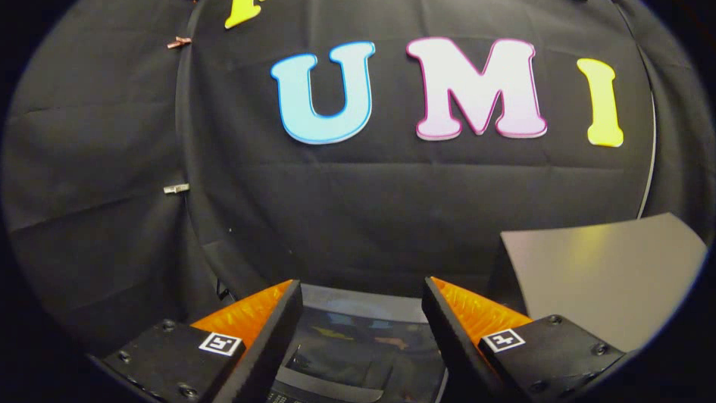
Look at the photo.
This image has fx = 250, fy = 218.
Which of these is closer to the viewer: the spot at pixel [361, 57] or the spot at pixel [556, 257]?
=> The spot at pixel [556, 257] is in front.
the depth at the spot at pixel [222, 301]? In inches, please.
=> 38.8 inches from the camera.
For this image, is the spot at pixel [198, 60] less than 61 inches away from the camera? Answer yes or no.
=> Yes
How much distance separates the camera from the spot at pixel [275, 280]? In inches, please.
=> It's 34.6 inches away.
